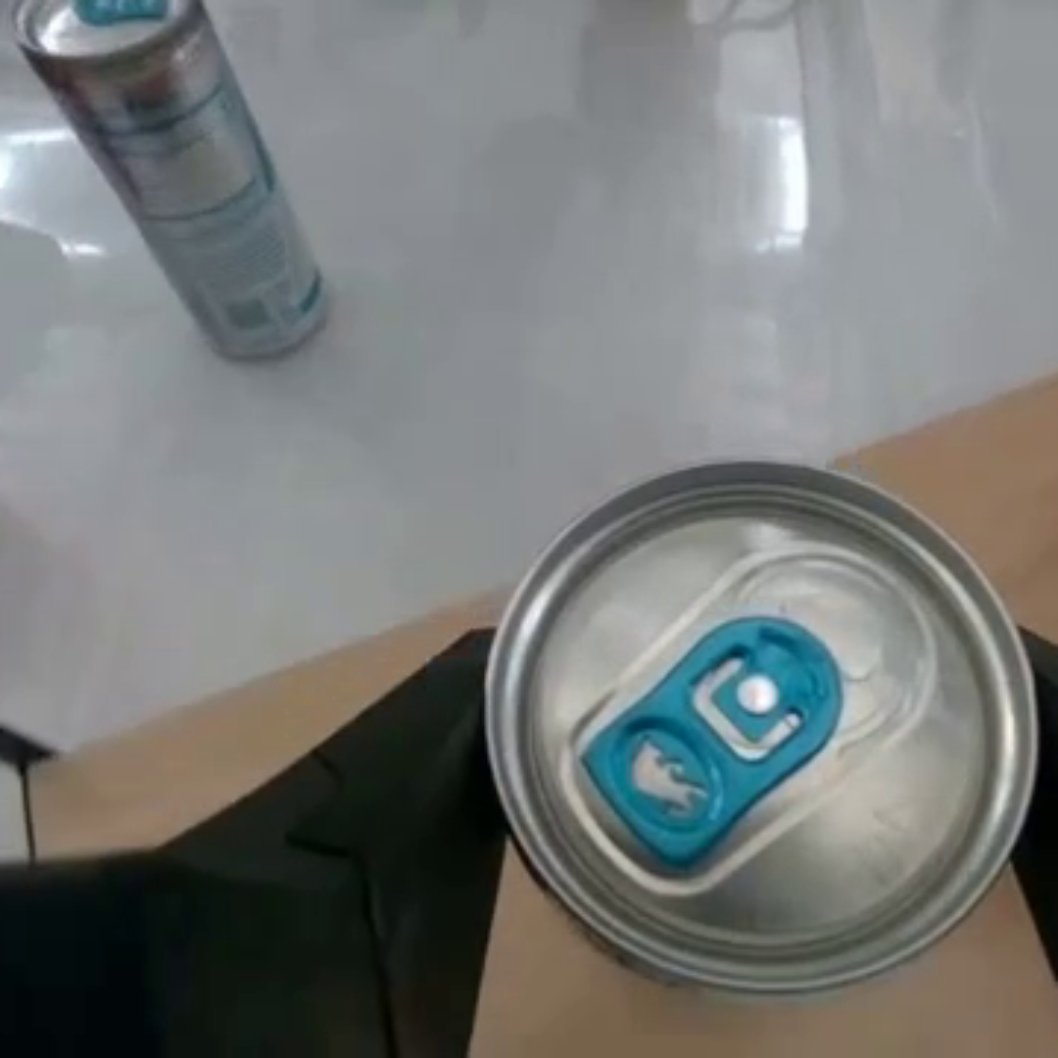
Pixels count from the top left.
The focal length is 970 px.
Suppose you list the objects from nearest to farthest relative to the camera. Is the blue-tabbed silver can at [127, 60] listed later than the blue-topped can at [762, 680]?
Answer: yes
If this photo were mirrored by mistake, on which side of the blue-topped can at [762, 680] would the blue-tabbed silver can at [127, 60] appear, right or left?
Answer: right
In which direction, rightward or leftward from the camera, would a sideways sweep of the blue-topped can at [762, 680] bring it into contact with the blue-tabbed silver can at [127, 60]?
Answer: leftward
